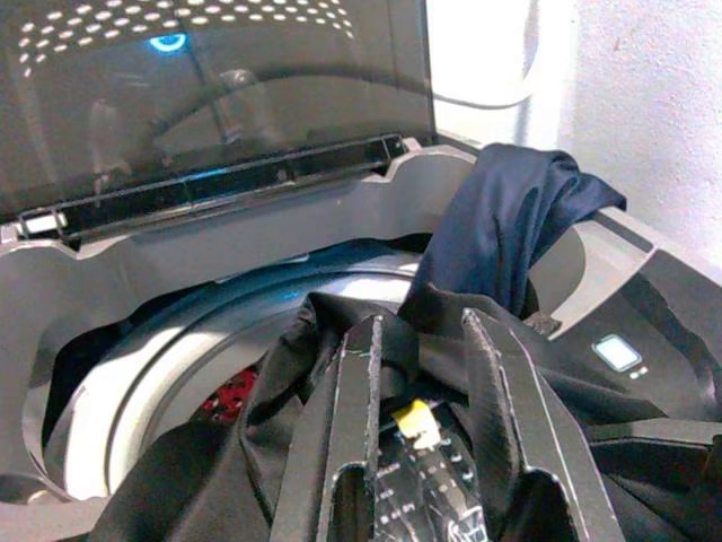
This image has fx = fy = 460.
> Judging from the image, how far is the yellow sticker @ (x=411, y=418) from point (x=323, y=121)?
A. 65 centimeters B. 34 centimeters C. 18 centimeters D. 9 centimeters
B.
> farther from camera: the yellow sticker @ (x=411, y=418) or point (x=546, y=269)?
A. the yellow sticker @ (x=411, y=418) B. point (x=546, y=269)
B.
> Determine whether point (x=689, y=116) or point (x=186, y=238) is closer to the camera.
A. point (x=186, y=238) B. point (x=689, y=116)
A.
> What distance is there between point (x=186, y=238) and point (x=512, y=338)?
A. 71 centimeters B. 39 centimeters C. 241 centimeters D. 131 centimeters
B.
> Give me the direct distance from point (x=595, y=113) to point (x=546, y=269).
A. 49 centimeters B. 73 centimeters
A.
